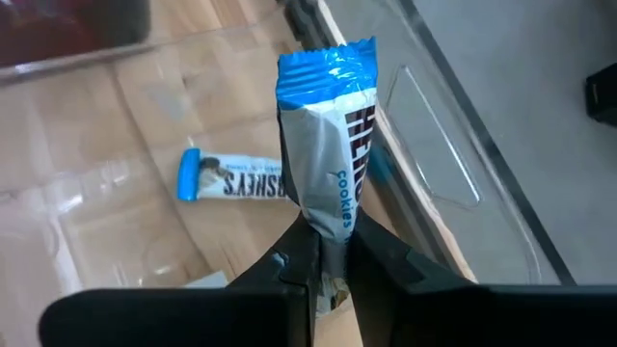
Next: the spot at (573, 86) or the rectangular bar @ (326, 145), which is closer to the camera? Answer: The rectangular bar @ (326, 145)
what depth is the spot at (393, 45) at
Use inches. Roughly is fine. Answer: 11 in
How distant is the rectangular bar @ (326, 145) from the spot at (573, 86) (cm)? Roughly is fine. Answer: 217 cm
